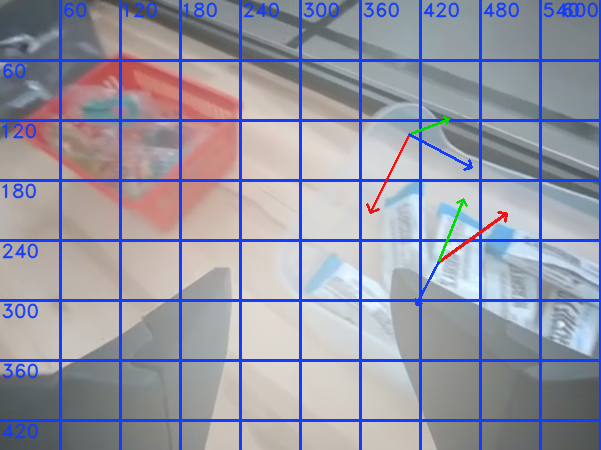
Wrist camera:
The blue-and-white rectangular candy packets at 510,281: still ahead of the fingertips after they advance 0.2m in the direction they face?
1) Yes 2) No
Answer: 2
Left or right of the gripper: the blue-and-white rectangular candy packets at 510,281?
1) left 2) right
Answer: 2
